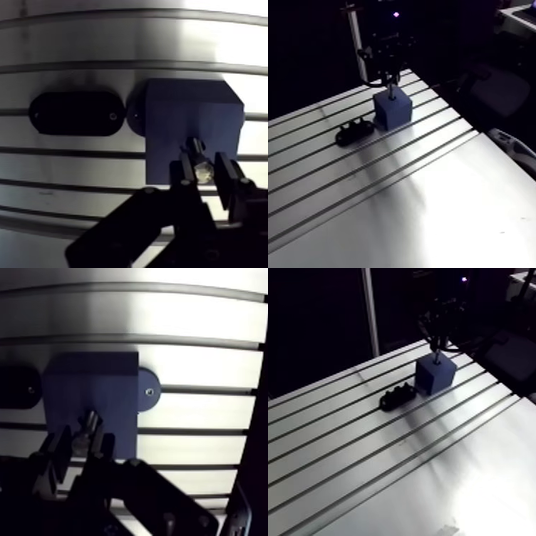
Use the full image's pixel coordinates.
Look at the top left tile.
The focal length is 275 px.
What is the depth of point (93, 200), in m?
0.331
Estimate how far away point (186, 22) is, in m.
0.235
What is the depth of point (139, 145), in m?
0.294
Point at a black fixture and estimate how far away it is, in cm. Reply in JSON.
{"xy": [76, 114], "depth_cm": 26.4}
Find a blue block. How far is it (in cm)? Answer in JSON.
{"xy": [192, 125], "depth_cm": 20.5}
